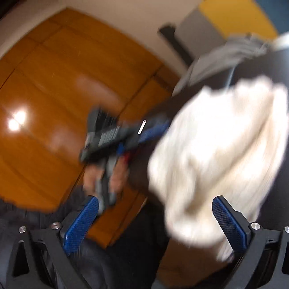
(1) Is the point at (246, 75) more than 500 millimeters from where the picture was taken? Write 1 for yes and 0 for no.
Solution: 0
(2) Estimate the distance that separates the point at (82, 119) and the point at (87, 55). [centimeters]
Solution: 71.8
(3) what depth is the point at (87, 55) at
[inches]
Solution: 44.0
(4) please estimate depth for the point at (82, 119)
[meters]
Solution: 1.117
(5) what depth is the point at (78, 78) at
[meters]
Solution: 1.098
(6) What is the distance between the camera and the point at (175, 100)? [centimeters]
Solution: 68.3
